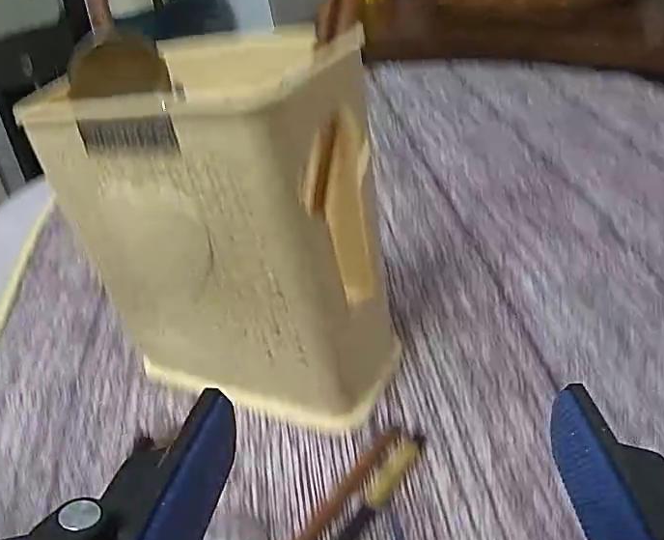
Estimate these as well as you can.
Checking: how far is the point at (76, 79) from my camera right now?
0.240 meters

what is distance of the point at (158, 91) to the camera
0.257 meters

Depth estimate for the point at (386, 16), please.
0.892 meters

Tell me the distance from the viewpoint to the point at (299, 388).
0.248 meters

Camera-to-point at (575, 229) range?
0.335 meters

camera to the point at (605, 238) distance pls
0.321 meters

